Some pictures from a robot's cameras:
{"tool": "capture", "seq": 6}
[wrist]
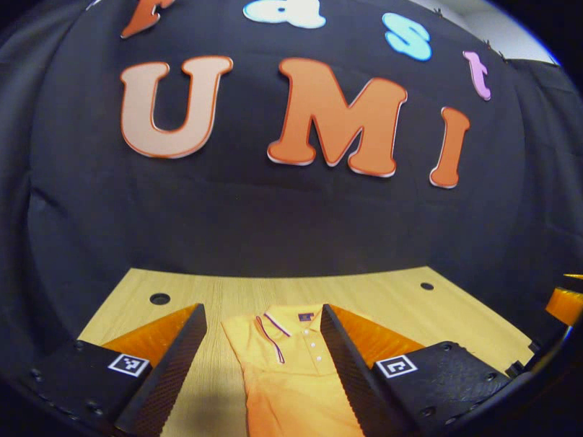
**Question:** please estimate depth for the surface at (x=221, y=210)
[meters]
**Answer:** 0.543 metres.

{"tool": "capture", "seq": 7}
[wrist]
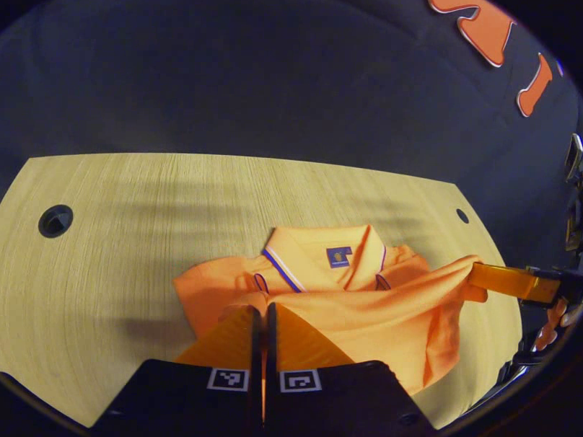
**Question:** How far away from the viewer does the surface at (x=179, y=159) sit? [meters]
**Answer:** 0.299 metres.

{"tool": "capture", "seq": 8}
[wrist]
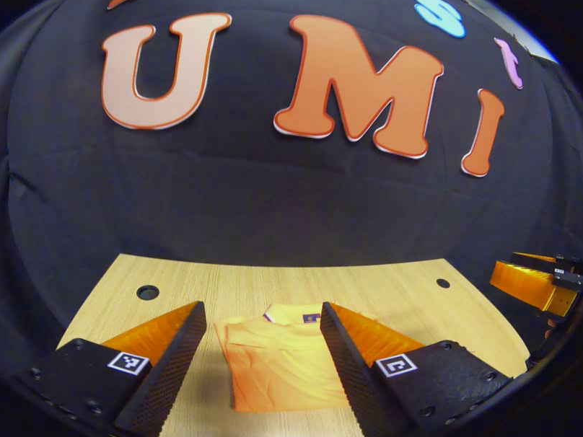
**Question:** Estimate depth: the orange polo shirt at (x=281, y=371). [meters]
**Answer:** 0.317 metres.

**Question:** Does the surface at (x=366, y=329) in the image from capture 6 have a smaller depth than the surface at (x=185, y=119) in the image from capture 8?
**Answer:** Yes.

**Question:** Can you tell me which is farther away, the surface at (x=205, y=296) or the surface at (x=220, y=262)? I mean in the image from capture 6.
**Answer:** The surface at (x=220, y=262).

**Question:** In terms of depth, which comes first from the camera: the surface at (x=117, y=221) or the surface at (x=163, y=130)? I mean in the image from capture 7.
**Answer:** The surface at (x=117, y=221).

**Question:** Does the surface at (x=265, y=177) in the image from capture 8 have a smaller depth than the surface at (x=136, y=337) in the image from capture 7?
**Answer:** No.

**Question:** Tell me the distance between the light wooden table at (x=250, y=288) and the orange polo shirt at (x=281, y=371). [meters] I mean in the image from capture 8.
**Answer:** 0.242 metres.

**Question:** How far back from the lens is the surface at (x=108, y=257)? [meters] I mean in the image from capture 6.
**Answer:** 0.482 metres.

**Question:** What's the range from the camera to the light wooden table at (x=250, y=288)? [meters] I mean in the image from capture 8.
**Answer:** 0.512 metres.

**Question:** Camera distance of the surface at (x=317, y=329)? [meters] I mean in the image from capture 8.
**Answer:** 0.427 metres.

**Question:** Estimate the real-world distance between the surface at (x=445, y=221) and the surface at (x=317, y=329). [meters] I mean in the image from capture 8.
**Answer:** 0.497 metres.

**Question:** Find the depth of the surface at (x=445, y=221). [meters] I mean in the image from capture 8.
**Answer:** 0.579 metres.

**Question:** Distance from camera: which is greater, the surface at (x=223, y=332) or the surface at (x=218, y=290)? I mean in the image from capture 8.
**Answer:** The surface at (x=218, y=290).

